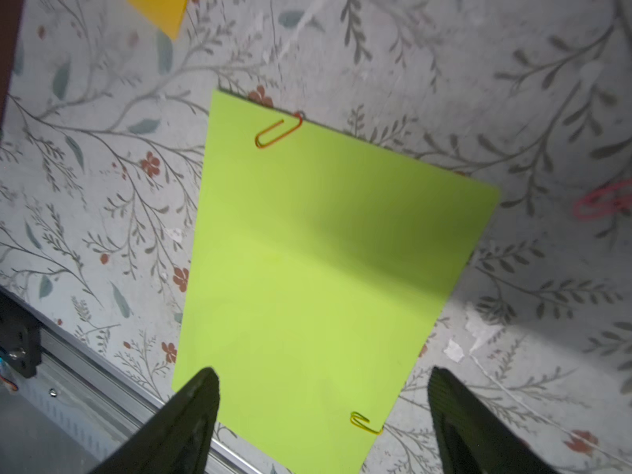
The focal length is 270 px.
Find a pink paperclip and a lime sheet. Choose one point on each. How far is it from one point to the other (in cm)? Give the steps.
Pink paperclip: pixel (619, 198), depth ~ 10.0 cm
Lime sheet: pixel (320, 266), depth ~ 14.6 cm
Gap across the image ~ 11.8 cm
Depth gap = 14.6 - 10.0 = 4.6 cm
Total distance = sqrt(gap across the image**2 + depth gap**2) = sqrt(11.8**2 + 4.6**2) = 12.7 cm
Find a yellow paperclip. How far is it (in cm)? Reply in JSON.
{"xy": [364, 422], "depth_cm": 16.0}
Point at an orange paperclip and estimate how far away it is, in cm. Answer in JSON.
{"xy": [277, 132], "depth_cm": 13.8}
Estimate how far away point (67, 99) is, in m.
0.182
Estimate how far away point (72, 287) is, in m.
0.228
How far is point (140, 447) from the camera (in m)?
0.060
